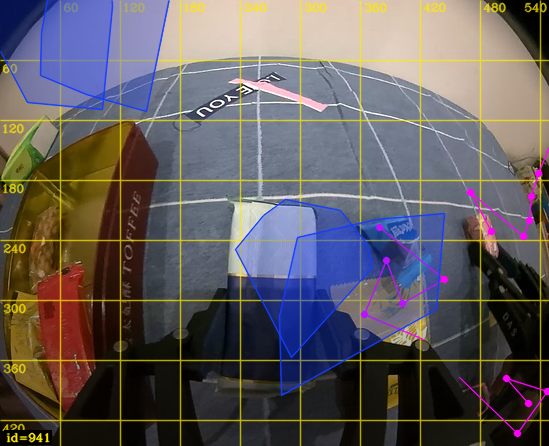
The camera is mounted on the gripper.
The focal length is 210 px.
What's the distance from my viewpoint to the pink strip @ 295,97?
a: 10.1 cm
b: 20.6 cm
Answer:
b
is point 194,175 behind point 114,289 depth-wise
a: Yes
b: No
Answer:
a
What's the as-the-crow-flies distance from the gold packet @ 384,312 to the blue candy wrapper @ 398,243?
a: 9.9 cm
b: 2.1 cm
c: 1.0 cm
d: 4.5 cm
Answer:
d
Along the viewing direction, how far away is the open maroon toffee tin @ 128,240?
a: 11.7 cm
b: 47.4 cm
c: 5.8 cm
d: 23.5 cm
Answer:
a
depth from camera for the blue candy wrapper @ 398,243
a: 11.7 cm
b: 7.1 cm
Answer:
a
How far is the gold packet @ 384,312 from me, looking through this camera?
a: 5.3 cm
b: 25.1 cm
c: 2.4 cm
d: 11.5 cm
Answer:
d
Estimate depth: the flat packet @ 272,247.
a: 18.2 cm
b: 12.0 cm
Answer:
b
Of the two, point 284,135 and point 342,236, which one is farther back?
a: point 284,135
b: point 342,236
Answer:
a
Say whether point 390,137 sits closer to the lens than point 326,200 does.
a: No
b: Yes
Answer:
a
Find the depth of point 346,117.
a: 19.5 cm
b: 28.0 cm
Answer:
a
